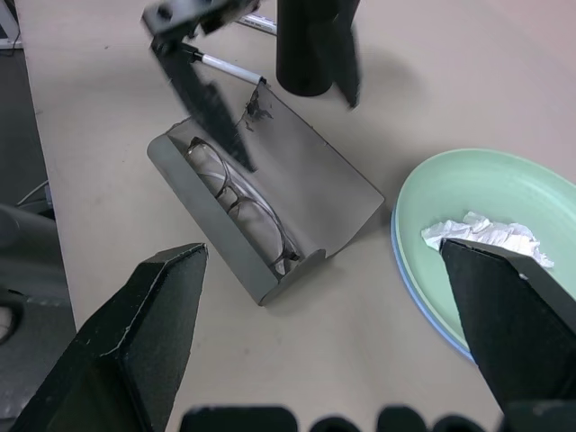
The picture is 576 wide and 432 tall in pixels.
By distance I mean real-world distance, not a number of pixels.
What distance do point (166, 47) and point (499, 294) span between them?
0.19 metres

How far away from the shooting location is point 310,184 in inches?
11.75

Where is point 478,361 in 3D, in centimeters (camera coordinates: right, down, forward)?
(4.5, 3.4, 8.3)

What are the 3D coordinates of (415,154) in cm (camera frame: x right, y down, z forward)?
(12.3, -5.9, 33.6)

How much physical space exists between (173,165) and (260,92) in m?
0.11

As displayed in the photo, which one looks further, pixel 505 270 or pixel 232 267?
pixel 232 267

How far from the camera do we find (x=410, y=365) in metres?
0.24

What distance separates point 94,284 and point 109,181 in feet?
0.30

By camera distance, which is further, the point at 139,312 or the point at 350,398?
the point at 350,398

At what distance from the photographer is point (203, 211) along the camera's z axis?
0.27 meters

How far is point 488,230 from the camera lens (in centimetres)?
26.9

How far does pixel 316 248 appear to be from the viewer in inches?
10.36

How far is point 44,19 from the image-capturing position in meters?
0.39

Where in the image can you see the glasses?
[241,208]

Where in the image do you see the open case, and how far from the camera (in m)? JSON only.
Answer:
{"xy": [310, 193], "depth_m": 0.296}

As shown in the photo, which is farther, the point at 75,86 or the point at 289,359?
the point at 75,86

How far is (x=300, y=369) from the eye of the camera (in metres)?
0.23

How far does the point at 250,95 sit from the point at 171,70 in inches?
6.92

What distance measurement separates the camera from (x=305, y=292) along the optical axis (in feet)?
0.84
